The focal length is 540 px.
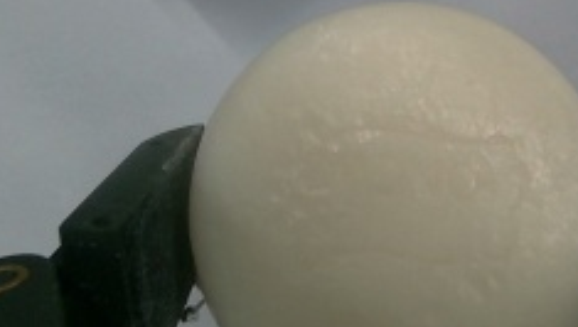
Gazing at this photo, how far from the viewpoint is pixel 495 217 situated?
0.069 meters

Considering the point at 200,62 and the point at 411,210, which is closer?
the point at 411,210

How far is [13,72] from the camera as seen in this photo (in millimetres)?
189

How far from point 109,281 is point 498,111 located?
0.055 metres

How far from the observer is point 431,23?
0.251 feet

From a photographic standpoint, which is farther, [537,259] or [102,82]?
[102,82]

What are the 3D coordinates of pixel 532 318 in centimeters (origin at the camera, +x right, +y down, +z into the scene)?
(3.2, 2.0, 6.8)

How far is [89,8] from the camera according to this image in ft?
0.619

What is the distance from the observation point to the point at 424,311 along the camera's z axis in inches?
2.74

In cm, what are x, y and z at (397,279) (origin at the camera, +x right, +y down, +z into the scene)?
(1.4, 1.5, 7.1)

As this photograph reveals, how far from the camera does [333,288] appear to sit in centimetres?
7.3

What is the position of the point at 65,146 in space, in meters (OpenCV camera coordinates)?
(-0.071, -0.006, 0.180)

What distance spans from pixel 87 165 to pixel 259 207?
0.117 meters

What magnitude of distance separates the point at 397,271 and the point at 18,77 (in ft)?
0.536

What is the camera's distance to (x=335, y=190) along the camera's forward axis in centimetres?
7.3

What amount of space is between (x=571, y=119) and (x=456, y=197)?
0.022m

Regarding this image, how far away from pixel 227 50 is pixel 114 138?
4.6cm

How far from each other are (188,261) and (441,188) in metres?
0.042

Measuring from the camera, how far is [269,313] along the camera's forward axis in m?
0.076

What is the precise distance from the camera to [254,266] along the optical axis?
0.077 meters

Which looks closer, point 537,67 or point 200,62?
point 537,67
